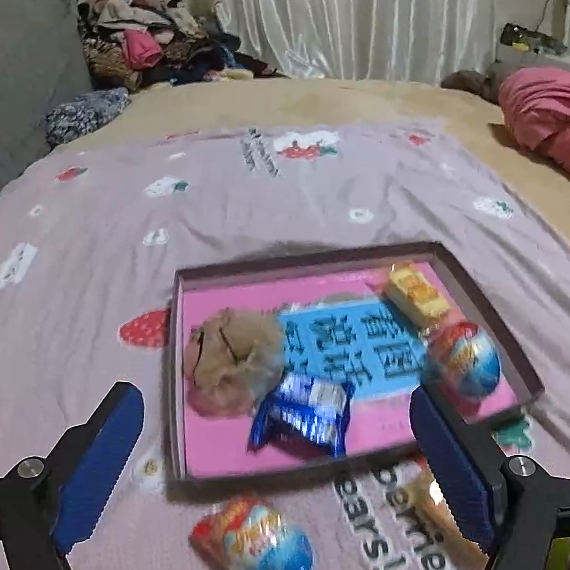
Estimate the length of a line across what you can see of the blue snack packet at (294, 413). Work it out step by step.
Actual span ≈ 7.0 cm
Edges: (258, 409), (349, 421)
Span in the image = √((349 − 258)² + (421 − 409)²) = 92 px
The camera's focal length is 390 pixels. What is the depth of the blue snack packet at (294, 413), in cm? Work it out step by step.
Depth = focal length × actual span / span in the image = 390 × 7.0 / 92 = 29.7 cm
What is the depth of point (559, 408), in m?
0.272
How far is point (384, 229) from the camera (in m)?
0.486
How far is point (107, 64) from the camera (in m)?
1.333
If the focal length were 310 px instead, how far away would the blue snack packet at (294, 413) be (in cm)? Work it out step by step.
Depth = focal length × actual span / span in the image = 310 × 7.0 / 92 = 23.6 cm
